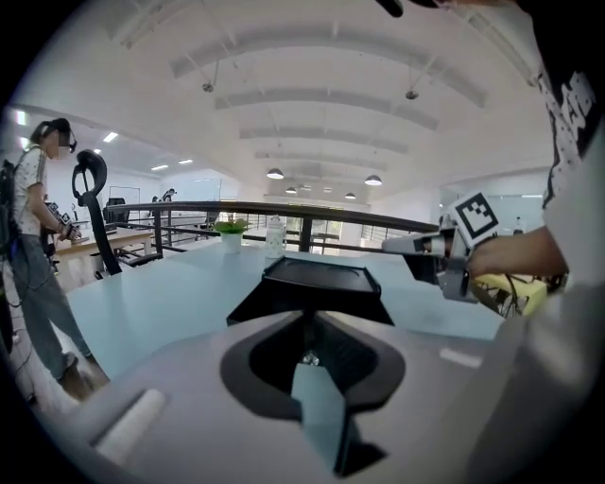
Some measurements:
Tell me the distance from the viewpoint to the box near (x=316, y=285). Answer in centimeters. 27.7 cm
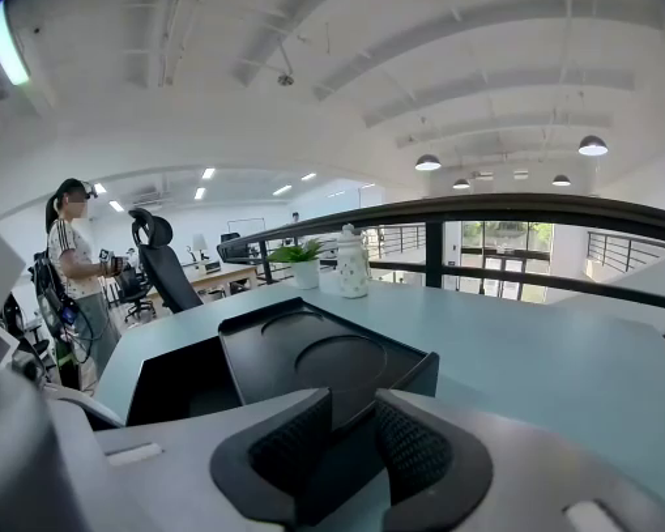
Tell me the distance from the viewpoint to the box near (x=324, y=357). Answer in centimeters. 17.0 cm
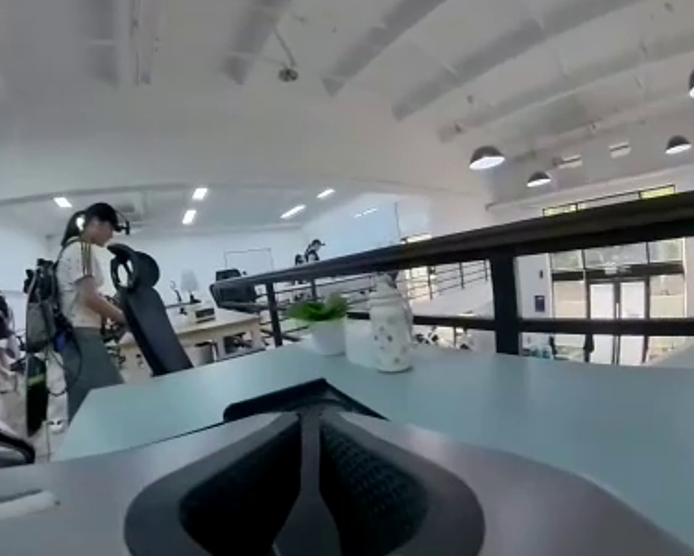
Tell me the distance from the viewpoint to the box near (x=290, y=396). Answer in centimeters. 33.1 cm
